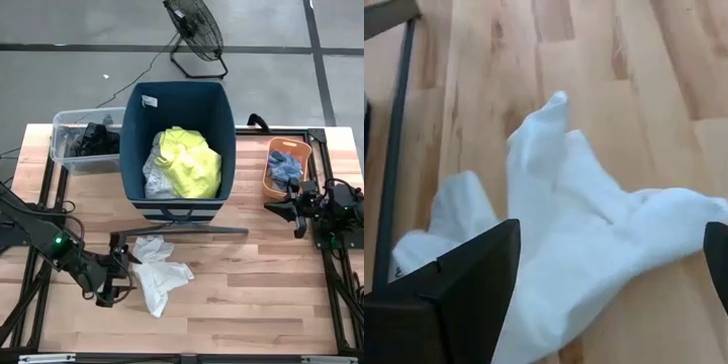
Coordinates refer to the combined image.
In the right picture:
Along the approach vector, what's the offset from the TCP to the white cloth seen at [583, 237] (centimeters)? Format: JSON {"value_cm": 9.5}
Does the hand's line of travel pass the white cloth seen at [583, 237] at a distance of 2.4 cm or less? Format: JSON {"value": false}
